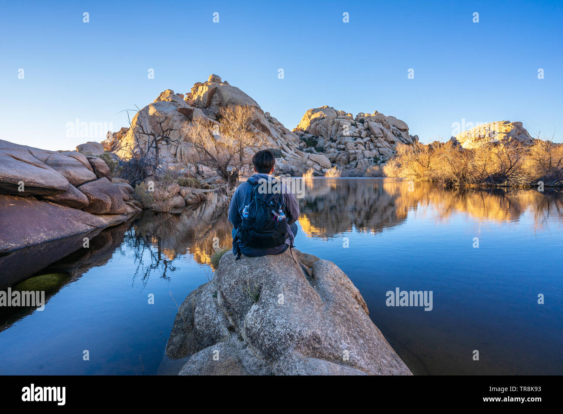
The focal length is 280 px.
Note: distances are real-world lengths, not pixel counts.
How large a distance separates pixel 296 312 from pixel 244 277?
1.06 m

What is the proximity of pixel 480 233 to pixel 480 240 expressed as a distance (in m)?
1.21

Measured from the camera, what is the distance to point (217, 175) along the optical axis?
31062 millimetres

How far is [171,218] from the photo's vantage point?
48.4 ft

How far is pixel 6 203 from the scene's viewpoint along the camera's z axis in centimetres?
958

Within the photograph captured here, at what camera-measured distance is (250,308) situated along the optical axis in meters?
3.52

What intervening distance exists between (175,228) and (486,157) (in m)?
29.4

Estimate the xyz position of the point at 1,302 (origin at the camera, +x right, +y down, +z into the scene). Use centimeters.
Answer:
(-564, 192, 572)

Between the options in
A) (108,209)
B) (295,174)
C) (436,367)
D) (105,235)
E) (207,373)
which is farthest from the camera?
(295,174)

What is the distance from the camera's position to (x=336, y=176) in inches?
2494

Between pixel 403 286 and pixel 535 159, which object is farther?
pixel 535 159

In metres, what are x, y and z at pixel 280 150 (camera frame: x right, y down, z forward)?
(-0.24, -12.69, 63.19)

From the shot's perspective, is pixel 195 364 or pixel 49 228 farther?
pixel 49 228

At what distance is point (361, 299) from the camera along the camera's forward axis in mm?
4832

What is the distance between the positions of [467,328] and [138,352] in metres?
5.04

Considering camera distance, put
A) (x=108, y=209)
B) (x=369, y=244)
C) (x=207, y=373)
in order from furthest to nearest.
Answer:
1. (x=108, y=209)
2. (x=369, y=244)
3. (x=207, y=373)

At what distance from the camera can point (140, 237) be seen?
36.3 feet

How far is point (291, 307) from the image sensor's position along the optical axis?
3.36 metres

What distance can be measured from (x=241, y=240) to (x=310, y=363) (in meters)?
2.06

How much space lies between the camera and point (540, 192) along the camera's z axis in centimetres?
2323

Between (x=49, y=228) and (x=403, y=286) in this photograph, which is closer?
(x=403, y=286)

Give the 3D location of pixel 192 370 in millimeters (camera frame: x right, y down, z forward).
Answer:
(-956, 1761, 3047)
